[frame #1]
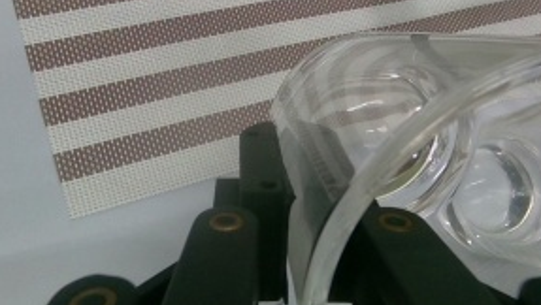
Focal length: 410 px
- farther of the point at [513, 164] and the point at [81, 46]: The point at [513, 164]
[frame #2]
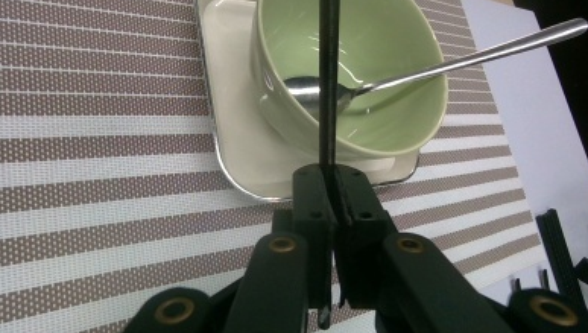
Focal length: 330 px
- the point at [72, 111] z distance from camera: 16 centimeters
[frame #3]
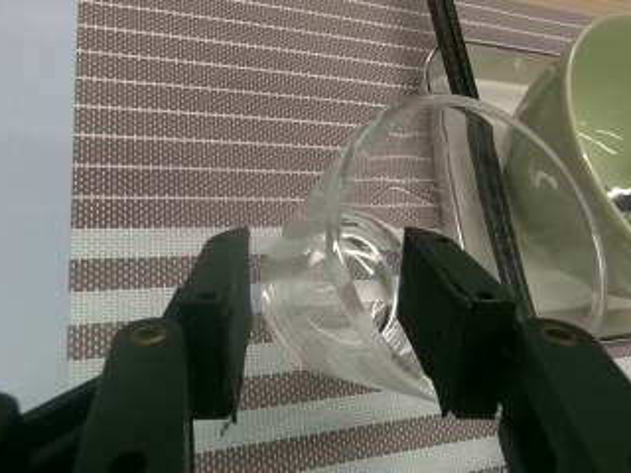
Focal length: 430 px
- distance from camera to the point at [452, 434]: 18 centimeters
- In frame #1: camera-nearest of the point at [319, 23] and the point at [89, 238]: The point at [89, 238]
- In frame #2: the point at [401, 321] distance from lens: 7 centimeters
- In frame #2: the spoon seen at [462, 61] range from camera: 20 centimeters
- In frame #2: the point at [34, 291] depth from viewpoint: 14 centimeters
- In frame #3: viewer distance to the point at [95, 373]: 13 centimeters
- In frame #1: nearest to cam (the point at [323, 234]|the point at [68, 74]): The point at [323, 234]
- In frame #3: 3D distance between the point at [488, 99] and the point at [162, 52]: 17 centimeters
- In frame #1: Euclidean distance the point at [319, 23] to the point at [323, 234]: 14 centimeters
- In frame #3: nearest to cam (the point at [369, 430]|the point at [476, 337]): The point at [476, 337]
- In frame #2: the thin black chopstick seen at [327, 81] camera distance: 10 centimeters
